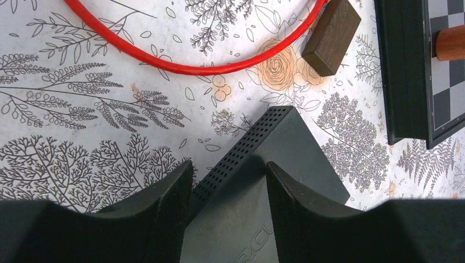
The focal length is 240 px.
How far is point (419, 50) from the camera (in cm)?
21.4
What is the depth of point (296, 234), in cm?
7.7
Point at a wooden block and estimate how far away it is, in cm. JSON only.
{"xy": [327, 46], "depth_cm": 18.3}
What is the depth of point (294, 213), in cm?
8.0
